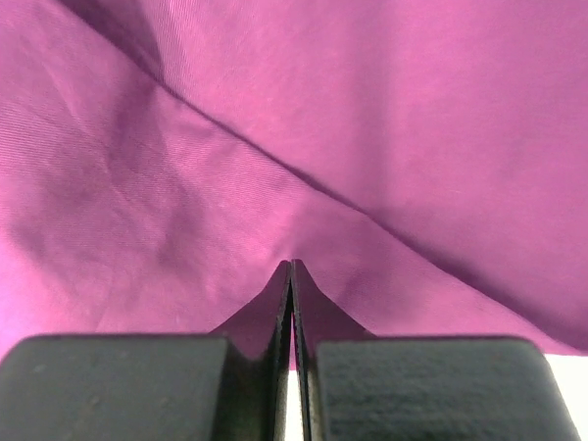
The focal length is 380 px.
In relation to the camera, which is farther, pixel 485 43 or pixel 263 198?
pixel 263 198

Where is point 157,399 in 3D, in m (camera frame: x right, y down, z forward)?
(-0.012, 0.015, 0.032)

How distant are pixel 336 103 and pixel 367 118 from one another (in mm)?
12

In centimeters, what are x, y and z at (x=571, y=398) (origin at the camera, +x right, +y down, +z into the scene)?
(11.8, 7.6, 15.9)

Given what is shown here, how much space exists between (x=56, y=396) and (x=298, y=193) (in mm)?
120

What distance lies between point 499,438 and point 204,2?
145 mm

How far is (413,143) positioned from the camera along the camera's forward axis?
0.135m

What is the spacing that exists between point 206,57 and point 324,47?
43 mm

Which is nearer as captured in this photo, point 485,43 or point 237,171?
point 485,43

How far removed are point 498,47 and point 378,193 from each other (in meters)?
0.061

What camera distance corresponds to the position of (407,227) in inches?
5.75

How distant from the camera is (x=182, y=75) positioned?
0.461 feet

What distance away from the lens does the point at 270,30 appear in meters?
0.130

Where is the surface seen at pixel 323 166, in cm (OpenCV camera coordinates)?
(1.1, -2.0, 14.3)

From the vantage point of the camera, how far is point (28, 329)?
13.6cm

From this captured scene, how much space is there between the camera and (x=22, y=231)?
4.93 inches

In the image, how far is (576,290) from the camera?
0.142 metres

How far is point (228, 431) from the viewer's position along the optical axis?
0.118 feet

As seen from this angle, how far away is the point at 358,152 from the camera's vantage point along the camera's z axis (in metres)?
0.139

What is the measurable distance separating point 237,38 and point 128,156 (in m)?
0.058

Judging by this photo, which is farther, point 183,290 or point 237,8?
point 183,290
